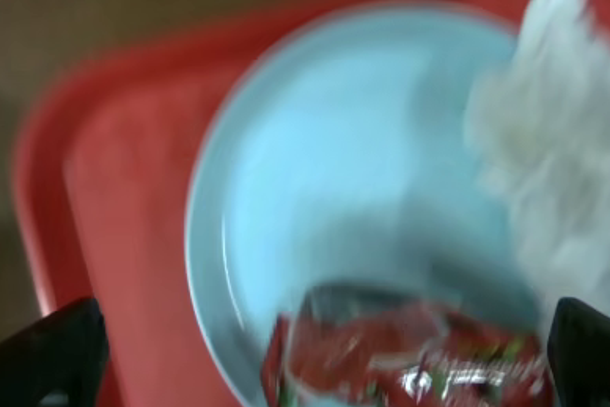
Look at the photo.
Query: After rotating the image a quarter turn to the right, would the red wrapper sit above or below the tissue?
Result: Above
Query: Sweeping a ruler's edge top-to-bottom across the picture, which object does it meet first, the tissue or the red wrapper?
Result: The tissue
Query: Tap the red wrapper on its side nearest the tissue. Does it scoot left or right as the camera sees it?
Result: Left
Query: Sweeping upward from the bottom border of the picture, would the tissue be reached before the red wrapper?
Result: No
